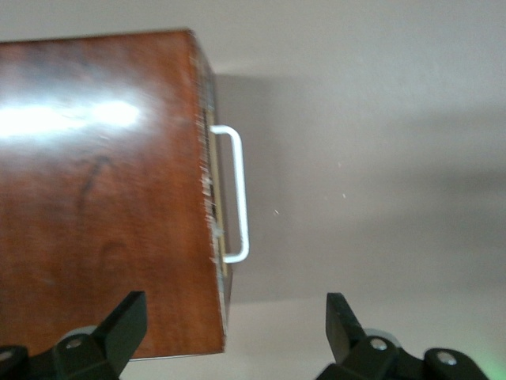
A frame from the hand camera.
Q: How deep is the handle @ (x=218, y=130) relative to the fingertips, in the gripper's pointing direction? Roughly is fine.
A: I'd say 21 centimeters.
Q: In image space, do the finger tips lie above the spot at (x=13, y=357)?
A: Yes.
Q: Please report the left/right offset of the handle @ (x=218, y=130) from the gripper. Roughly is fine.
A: I'd say 3 centimeters left.
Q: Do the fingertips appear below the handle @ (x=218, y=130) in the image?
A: Yes.
